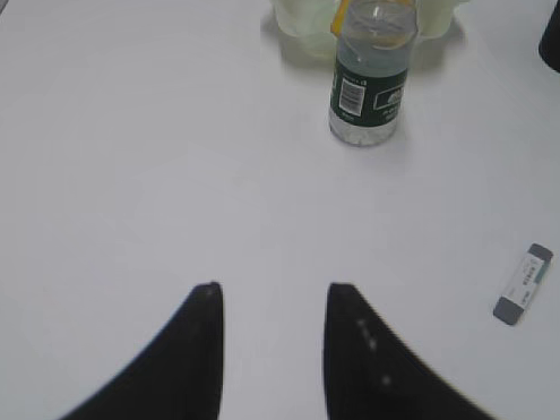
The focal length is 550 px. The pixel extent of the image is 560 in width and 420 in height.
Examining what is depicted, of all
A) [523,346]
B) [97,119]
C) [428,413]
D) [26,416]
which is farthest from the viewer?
[97,119]

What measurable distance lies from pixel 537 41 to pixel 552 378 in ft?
1.174

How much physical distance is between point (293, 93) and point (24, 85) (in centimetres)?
25.7

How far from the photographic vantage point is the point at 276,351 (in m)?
0.364

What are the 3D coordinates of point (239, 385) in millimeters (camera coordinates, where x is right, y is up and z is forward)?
(-25, -108, 351)

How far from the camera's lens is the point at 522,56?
0.554 meters

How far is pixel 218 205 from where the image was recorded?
435 millimetres

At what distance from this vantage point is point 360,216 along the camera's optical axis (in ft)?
1.413

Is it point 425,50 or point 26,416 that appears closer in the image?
point 26,416

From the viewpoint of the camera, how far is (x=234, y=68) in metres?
0.539

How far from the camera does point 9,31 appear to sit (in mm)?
572

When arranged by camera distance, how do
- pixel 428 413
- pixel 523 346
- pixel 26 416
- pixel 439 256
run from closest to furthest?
pixel 428 413 → pixel 26 416 → pixel 523 346 → pixel 439 256

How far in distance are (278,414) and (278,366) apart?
29mm

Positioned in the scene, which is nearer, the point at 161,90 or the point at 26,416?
the point at 26,416

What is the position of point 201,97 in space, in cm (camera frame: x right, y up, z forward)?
(-7.3, 10.5, 51.2)

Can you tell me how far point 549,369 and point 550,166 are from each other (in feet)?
0.582

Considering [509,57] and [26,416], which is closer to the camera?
[26,416]

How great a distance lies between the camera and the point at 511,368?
362 millimetres

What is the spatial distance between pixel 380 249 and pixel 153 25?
1.150ft

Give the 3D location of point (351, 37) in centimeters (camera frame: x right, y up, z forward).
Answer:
(5.2, 12.6, 40.5)

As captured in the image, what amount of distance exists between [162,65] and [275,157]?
16.7 centimetres

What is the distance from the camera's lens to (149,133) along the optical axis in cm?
48.3

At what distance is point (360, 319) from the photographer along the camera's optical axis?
10.1 centimetres
